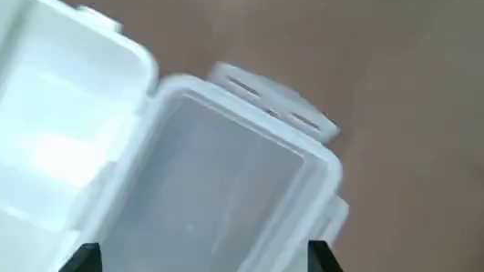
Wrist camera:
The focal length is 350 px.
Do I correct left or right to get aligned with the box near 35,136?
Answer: My answer: left.
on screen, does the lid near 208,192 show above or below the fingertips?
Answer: In the picture, the lid near 208,192 is above the fingertips.
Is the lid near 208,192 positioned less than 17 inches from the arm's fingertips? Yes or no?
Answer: yes
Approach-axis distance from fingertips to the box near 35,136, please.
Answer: 18.0 centimetres or so.
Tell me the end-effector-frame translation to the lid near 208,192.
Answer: Shift 1.2 centimetres left, 4.2 centimetres down and 20.2 centimetres forward.
